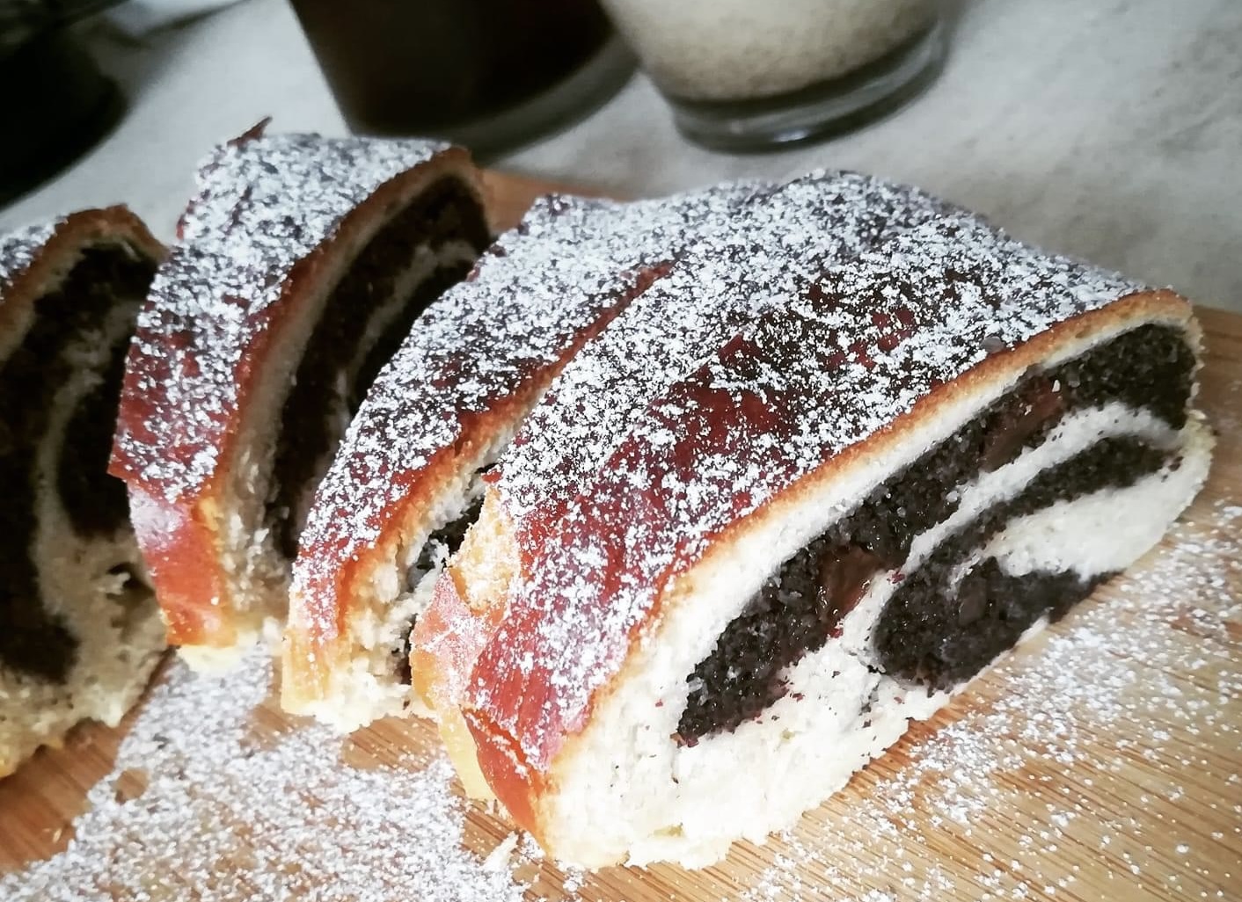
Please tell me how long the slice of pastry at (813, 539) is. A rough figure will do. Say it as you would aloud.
Eleven centimetres.

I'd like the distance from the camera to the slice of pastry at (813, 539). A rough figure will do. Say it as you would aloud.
Twenty-two centimetres.

